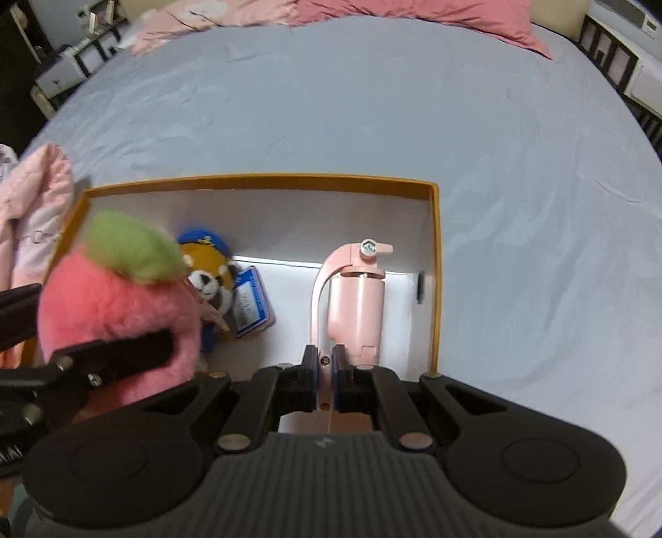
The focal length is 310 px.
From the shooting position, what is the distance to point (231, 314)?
26.2 centimetres

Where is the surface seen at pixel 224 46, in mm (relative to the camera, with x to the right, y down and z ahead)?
(-253, -571, 575)

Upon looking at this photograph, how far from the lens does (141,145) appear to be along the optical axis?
42.4 cm

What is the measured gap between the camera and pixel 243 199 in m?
0.194

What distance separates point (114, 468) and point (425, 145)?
39.5cm

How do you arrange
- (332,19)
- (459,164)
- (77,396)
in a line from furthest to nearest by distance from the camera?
1. (332,19)
2. (459,164)
3. (77,396)

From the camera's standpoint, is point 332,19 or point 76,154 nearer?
point 76,154

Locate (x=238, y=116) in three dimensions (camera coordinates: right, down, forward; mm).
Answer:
(-135, -245, 411)

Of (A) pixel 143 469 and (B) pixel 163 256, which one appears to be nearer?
(A) pixel 143 469

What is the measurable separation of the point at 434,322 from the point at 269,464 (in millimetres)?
101

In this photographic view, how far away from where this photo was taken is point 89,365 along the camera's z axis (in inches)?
3.51

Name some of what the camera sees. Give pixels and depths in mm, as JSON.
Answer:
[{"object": "pink handheld fan", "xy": [356, 306], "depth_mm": 142}]

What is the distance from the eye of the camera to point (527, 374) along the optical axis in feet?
0.710

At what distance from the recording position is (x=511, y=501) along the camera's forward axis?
0.036 meters

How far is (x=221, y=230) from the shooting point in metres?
0.236

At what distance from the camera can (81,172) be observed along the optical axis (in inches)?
16.95

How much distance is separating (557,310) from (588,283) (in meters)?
0.062

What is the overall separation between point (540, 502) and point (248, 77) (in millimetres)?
626
